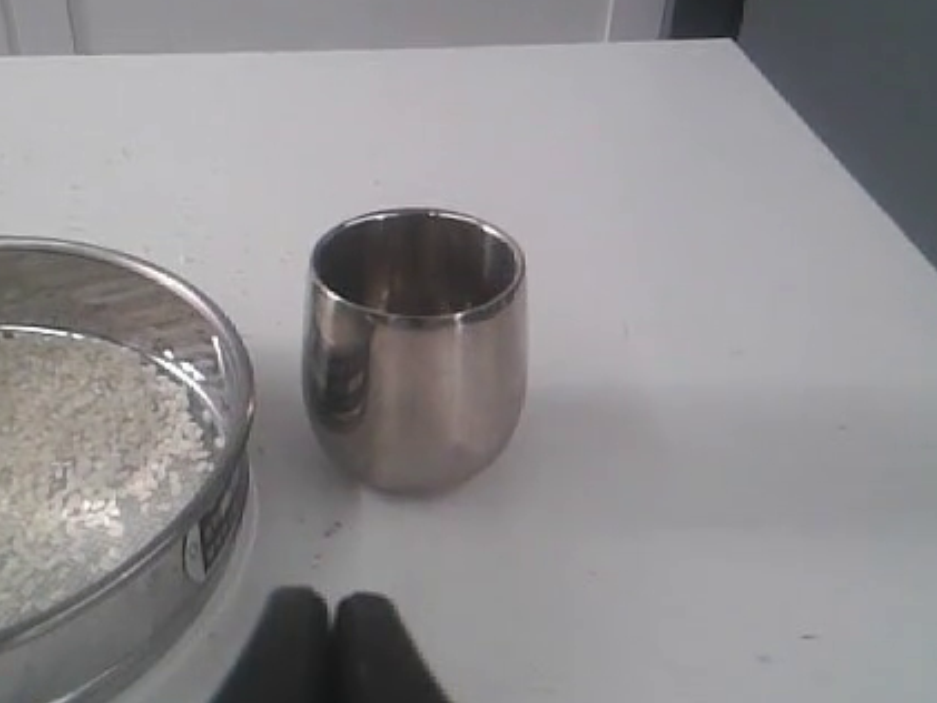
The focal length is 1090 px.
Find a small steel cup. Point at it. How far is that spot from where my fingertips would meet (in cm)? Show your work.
Where the fingertips would meet: at (326, 668), depth ≈ 12.0 cm
Small steel cup: at (415, 325), depth ≈ 31.9 cm
Ahead = object depth - fingertip depth = 31.9 - 12.0 = 19.9 cm
Right of the fingertips ≈ 2.5 cm
Down from the fingertips ≈ -4.7 cm
Total distance = √(ahead² + right² + down²) = √(19.9² + 2.5² + (-4.7)²) = 20.6 cm
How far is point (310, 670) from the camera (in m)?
0.10
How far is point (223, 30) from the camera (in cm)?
81.0
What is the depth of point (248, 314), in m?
0.46
